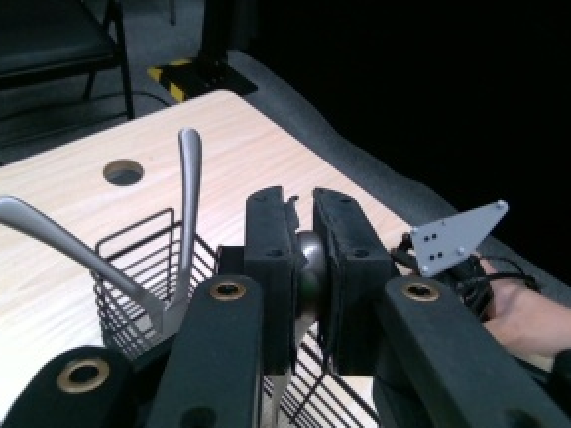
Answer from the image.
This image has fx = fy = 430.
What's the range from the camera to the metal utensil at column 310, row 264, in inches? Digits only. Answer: 3.6
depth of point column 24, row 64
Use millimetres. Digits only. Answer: 994
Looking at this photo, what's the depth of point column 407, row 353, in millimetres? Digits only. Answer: 64
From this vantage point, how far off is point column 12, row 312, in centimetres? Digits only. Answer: 38.4
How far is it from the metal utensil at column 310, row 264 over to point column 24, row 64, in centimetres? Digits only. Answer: 116.3
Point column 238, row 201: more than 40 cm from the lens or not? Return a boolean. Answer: true
